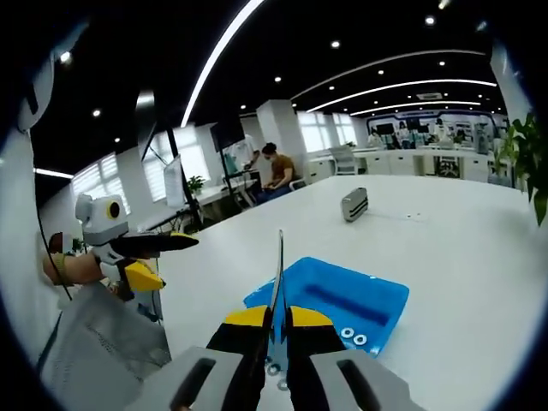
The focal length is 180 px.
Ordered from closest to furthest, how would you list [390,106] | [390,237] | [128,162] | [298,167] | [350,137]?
[390,237] < [298,167] < [128,162] < [390,106] < [350,137]

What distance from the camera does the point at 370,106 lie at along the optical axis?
14.984ft

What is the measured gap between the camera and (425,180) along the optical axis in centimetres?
62.3

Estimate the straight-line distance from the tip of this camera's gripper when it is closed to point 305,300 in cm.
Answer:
14.1

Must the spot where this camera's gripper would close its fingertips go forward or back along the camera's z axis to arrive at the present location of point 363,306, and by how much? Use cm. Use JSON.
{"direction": "forward", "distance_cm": 6.9}

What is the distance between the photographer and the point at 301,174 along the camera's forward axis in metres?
2.240

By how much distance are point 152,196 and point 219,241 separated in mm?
3888

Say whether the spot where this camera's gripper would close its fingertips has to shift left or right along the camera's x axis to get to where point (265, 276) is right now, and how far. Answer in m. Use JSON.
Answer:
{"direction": "left", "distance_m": 0.026}

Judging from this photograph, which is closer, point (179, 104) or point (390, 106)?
point (179, 104)

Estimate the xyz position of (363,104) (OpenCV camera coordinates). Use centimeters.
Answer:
(286.1, -375.6, 456.1)

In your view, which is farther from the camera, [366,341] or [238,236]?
[238,236]

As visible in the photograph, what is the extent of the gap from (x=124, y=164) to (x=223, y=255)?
4.301 metres

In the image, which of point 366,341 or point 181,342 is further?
point 181,342

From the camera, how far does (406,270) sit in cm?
23.3

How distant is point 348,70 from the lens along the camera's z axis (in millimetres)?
2419

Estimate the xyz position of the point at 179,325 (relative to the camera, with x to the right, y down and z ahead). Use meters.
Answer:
(-0.166, 0.184, 0.238)

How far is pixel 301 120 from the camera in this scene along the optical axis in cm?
483.6

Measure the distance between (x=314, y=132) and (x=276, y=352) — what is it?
5.800 meters

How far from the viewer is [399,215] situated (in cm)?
41.0

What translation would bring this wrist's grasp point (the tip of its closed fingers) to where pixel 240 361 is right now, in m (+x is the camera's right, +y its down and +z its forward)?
(-0.016, -0.012, -0.078)

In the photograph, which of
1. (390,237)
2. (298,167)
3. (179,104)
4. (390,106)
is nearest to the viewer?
(390,237)

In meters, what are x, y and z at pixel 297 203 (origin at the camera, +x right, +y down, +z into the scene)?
(0.089, -0.063, 0.756)

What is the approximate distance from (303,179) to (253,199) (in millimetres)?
699

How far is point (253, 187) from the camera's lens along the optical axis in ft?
7.991

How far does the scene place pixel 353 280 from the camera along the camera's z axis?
0.203 m

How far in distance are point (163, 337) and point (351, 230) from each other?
46.0cm

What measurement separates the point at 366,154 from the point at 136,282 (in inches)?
109.99
